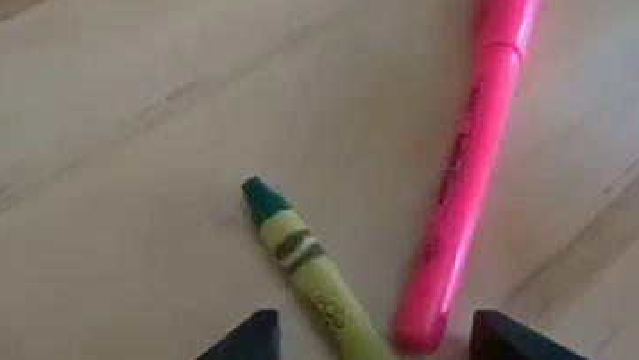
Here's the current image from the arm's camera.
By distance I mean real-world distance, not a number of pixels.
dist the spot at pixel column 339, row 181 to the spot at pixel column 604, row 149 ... 6.7 cm
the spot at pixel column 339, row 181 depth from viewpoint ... 12.6 cm
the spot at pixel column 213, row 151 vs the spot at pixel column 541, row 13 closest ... the spot at pixel column 213, row 151
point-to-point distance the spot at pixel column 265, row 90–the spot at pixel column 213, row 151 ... 2.0 cm
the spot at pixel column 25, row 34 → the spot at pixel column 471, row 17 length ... 10.9 cm
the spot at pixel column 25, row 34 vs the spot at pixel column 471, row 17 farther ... the spot at pixel column 471, row 17
